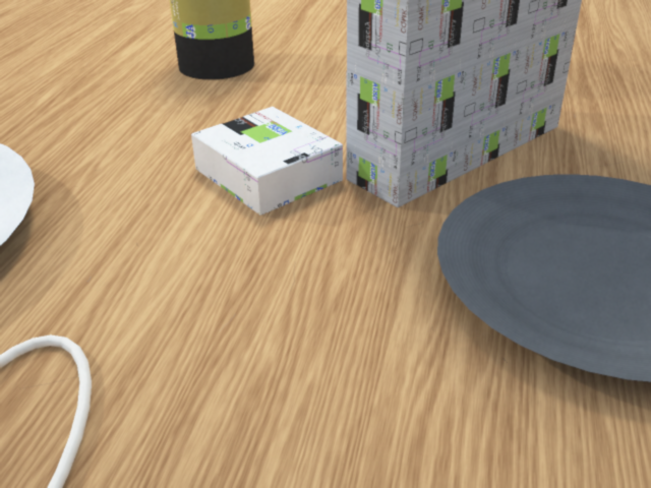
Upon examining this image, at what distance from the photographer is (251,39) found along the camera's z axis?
705mm

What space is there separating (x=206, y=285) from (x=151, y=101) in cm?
28.6

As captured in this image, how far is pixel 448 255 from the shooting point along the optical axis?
42.6cm

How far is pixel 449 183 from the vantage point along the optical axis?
527mm

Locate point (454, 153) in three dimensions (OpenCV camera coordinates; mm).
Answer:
(92, -65, 515)

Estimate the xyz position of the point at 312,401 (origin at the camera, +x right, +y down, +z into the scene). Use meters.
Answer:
(-0.006, 0.077, 0.355)

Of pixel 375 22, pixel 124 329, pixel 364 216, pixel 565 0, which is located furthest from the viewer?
pixel 565 0

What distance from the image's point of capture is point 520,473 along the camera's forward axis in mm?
318

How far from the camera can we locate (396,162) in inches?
18.95

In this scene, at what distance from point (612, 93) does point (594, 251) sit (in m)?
0.270

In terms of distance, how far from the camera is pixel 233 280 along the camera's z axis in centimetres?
43.5

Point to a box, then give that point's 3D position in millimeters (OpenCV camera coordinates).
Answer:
(268, 159), at (-40, -58, 496)

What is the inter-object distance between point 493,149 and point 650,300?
0.601 ft

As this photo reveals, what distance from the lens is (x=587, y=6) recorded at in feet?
2.850

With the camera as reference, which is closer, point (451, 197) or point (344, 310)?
point (344, 310)

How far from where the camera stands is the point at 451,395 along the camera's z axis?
1.168ft

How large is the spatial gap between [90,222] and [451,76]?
0.261m

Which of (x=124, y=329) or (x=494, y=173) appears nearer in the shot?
(x=124, y=329)
